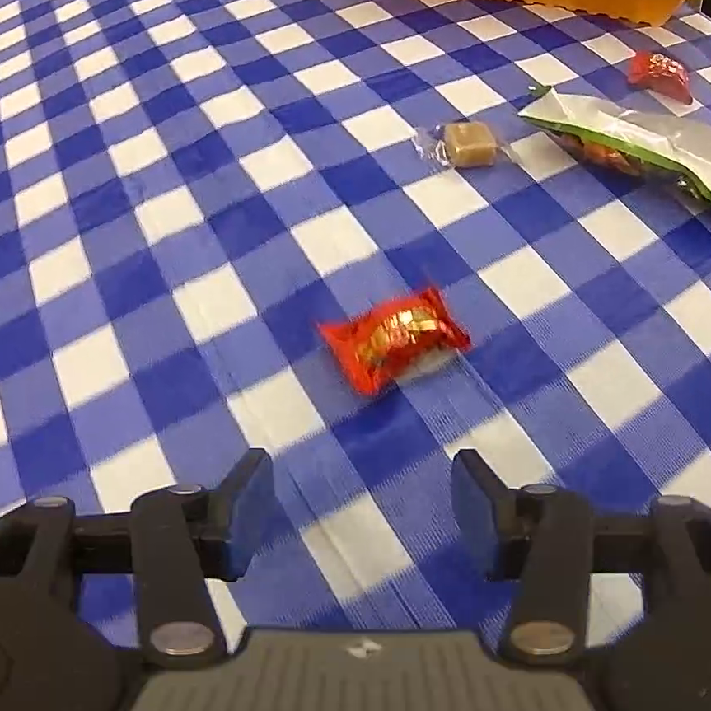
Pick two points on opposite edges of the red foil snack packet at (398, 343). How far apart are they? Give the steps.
True size: about 2.4 cm
Edges: (379, 304), (410, 367)
Apparent size = sqrt((410 - 379)^2 + (367 - 304)^2) = 70 px
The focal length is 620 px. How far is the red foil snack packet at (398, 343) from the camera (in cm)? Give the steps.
Distance from the camera = focal length * true size / apparent size = 620 * 2.4 / 70 = 21.3 cm
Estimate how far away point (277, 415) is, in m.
0.21
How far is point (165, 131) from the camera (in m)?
0.30
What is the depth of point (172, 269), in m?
0.25
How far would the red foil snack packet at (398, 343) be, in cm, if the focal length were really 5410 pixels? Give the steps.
Distance from the camera = focal length * true size / apparent size = 5410 * 2.4 / 70 = 185.5 cm
